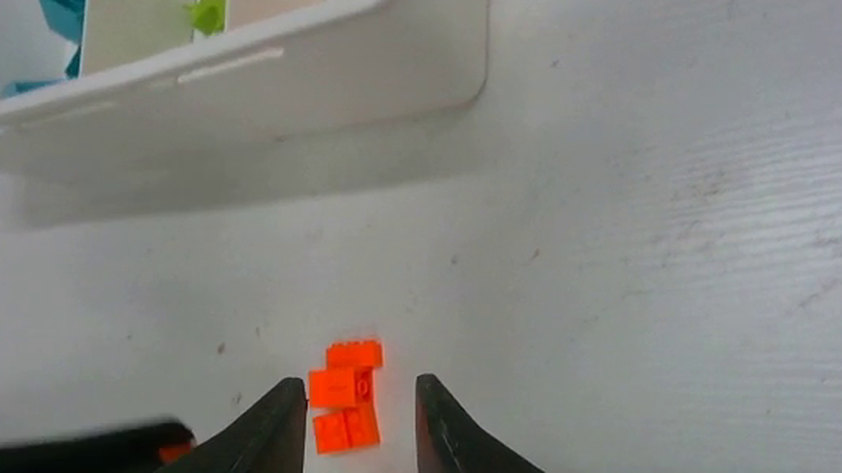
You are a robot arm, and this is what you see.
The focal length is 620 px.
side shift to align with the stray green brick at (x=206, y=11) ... left by 8 centimetres
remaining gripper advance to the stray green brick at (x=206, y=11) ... 23 centimetres
